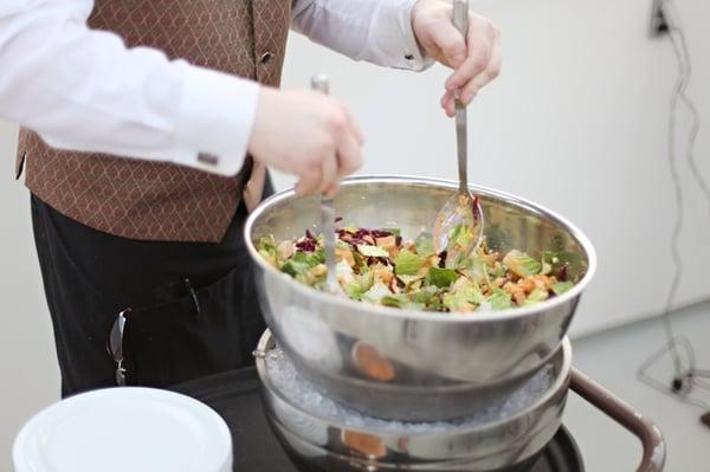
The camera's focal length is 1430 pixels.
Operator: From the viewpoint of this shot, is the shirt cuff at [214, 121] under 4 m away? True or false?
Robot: True.
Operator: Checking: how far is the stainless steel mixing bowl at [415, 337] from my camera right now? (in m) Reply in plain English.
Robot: The camera is separated from the stainless steel mixing bowl at [415, 337] by 1.539 m.
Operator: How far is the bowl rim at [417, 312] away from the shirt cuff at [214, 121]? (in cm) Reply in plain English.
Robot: Measured in 3D, the distance from the bowl rim at [417, 312] to the shirt cuff at [214, 121] is 31.4 cm.
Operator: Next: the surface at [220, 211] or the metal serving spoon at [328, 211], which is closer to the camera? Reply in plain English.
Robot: For the surface at [220, 211] versus the metal serving spoon at [328, 211], closer to the camera is the metal serving spoon at [328, 211].
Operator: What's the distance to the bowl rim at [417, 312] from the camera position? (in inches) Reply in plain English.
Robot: In camera coordinates, the bowl rim at [417, 312] has a depth of 60.4 in.
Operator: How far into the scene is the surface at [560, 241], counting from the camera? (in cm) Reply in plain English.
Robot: Measured from the camera, the surface at [560, 241] is 184.2 cm away.
